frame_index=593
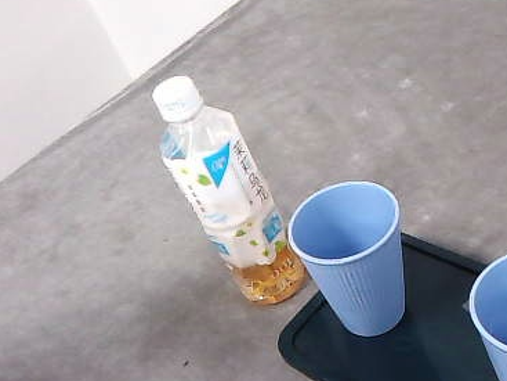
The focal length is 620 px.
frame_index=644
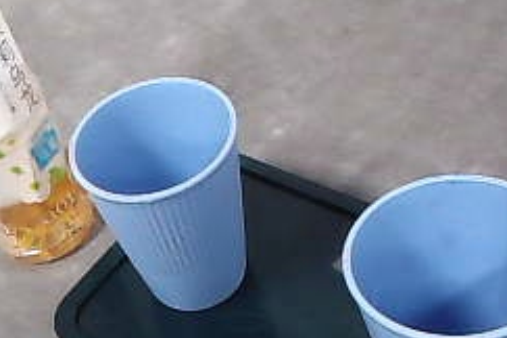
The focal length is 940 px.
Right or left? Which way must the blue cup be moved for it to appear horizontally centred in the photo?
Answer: right
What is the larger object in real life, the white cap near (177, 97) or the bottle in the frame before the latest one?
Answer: the bottle
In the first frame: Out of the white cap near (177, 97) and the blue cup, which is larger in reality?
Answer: the blue cup
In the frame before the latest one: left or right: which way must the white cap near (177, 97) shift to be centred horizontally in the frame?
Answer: right
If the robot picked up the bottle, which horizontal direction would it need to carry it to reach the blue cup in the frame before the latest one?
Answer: right
